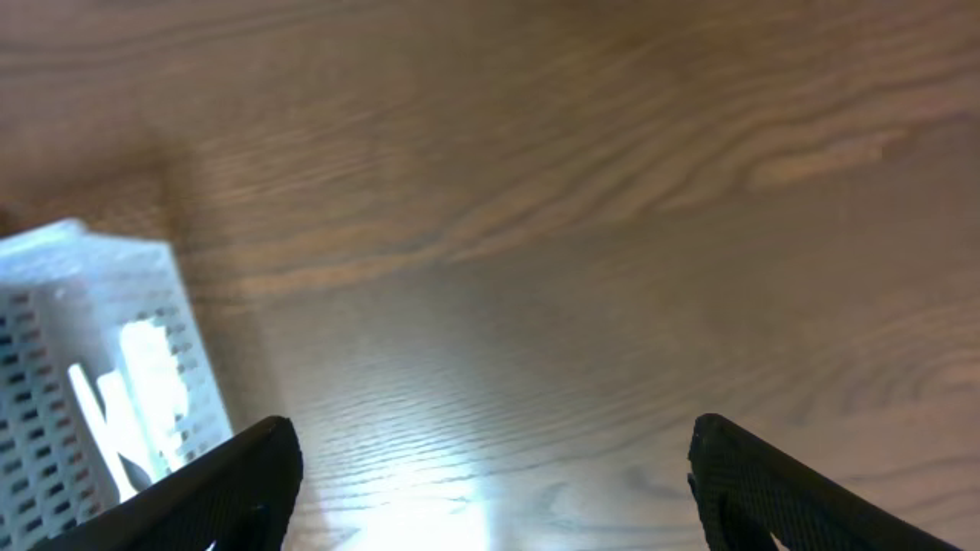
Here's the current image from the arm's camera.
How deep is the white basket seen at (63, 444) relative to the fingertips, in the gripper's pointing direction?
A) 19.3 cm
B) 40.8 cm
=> A) 19.3 cm
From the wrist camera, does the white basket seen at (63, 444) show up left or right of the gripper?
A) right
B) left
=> B) left
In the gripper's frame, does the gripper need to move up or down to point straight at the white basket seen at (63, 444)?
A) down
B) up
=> A) down
